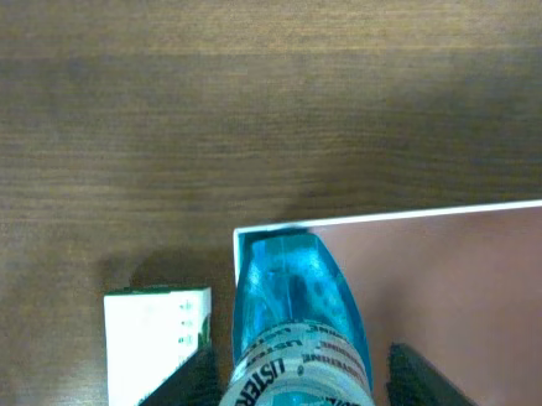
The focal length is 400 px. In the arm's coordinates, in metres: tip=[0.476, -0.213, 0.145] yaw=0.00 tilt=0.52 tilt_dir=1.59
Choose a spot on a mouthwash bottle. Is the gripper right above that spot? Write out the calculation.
Mouthwash bottle: at (297, 401)
Going straight down, the gripper lands at: (303, 365)
Gap right in the image ~ -0.001 m
Gap up in the image ~ 0.002 m
Image right, in the arm's axes = (cos(yaw), sin(yaw)) = (cos(0.00), sin(0.00)) = (1.000, 0.000)
Image up, in the arm's axes = (-sin(yaw), cos(yaw)) = (0.000, 1.000)
Move = gap right * image right + gap up * image up = -0.001 * (1.000, 0.000) + 0.002 * (0.000, 1.000) = (-0.001, 0.002) m
Target = tip + move = (0.476, -0.213) + (-0.001, 0.002) = (0.475, -0.211) m
Distance to move = sqrt((-0.001)**2 + 0.002**2) = 0.002 m
Lined up (within 0.02 m)? 0.002 < 0.02, so yes
